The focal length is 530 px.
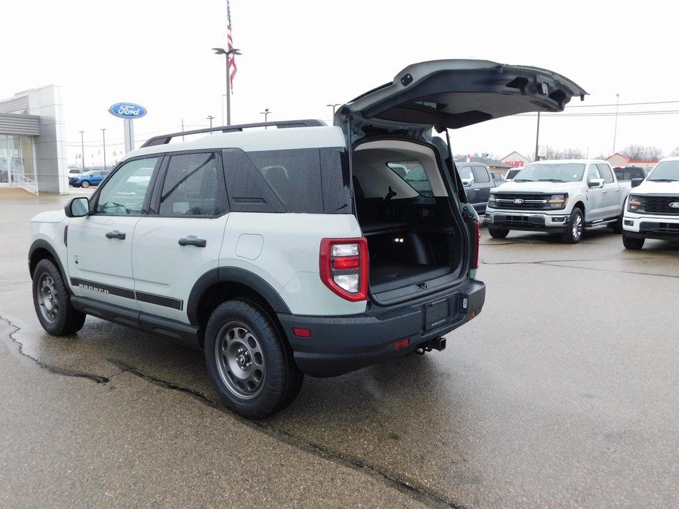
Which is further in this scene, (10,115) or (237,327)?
(10,115)

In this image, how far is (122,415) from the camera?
144 inches

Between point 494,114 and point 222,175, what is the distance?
2.06m

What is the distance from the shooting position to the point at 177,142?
430cm

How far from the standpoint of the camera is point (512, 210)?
41.3 ft

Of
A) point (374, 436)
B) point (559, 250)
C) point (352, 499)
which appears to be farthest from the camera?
point (559, 250)

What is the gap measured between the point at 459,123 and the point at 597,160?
38.0ft

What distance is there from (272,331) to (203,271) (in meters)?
0.69

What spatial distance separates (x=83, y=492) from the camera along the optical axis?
9.16ft

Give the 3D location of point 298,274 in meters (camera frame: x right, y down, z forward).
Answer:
(-0.25, 0.12, 3.19)

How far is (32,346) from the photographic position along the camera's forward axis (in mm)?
5070

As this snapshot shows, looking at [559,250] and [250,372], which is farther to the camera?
[559,250]

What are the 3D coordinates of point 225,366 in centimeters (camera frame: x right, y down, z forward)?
(-80, 79, 377)

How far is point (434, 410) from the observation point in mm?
3754

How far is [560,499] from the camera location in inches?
107

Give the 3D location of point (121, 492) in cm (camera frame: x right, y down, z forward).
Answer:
(-114, 124, 279)

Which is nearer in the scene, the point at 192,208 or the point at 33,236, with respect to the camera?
the point at 192,208

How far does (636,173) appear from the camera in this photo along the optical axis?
1966 centimetres

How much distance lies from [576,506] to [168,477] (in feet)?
6.99

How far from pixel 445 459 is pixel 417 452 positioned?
0.57 feet

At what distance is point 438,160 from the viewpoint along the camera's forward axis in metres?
4.39

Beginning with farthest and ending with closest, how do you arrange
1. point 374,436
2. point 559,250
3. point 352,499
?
point 559,250
point 374,436
point 352,499

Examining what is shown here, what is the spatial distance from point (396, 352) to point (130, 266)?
2.29 meters
